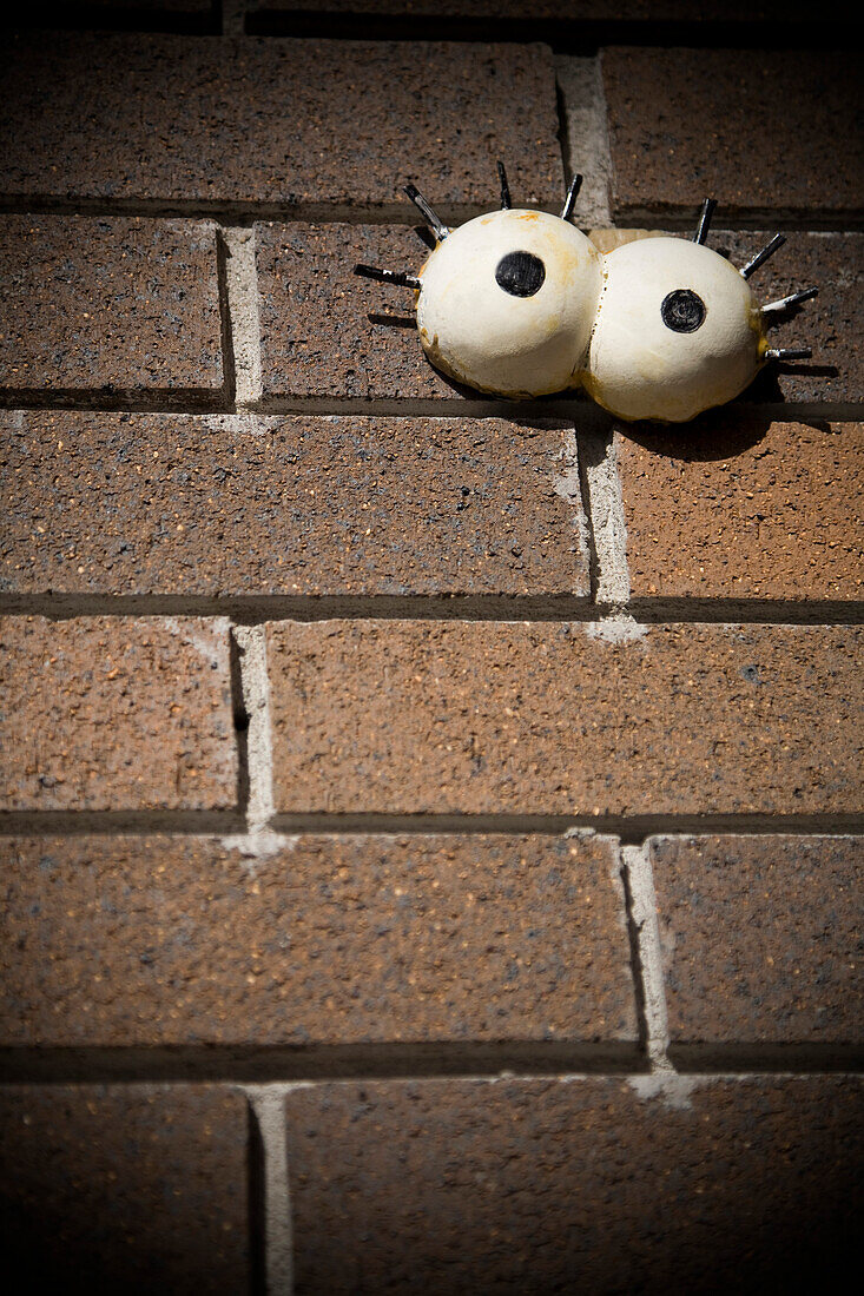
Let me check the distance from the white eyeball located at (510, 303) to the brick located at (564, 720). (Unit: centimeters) The distance is about 14.1 cm.
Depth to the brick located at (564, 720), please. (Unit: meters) Looks like 0.567 m.
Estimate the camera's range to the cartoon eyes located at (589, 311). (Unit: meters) Estimated at 0.574 m.
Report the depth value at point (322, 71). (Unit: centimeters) It's 62.8 cm away.
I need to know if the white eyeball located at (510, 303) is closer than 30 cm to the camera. No.
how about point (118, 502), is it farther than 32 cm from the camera Yes.
